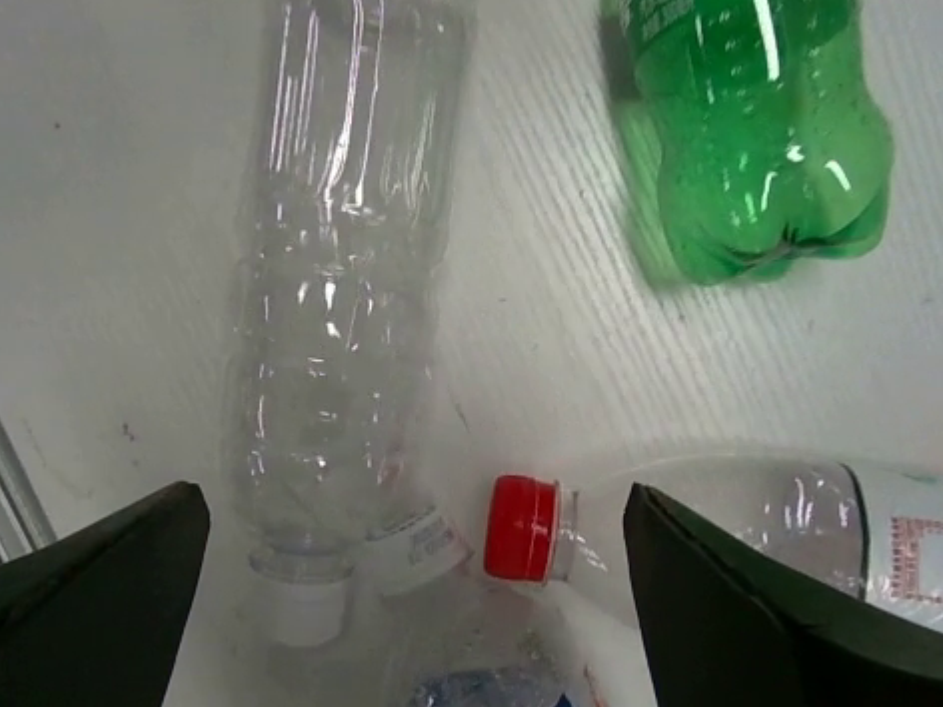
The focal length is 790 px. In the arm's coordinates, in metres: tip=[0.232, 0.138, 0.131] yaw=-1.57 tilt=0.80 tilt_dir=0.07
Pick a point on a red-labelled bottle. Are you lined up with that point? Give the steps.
Red-labelled bottle: pixel (888, 554)
Where the gripper would land if lowered straight down: (456, 433)
Gap right in the image ~ 0.120 m
Gap up in the image ~ -0.024 m
Image right, in the arm's axes = (cos(yaw), sin(yaw)) = (cos(-1.57), sin(-1.57)) = (0.001, -1.000)
Image up, in the arm's axes = (-sin(yaw), cos(yaw)) = (1.000, 0.001)
Move = gap right * image right + gap up * image up = 0.120 * (0.001, -1.000) + (-0.024) * (1.000, 0.001) = (-0.024, -0.120) m
Goal = tip + move = (0.232, 0.138) + (-0.024, -0.120) = (0.208, 0.018) m
Distance to move = sqrt((-0.024)**2 + (-0.120)**2) = 0.122 m
Lined up (within 0.02 m)? 0.122 >= 0.02, so no
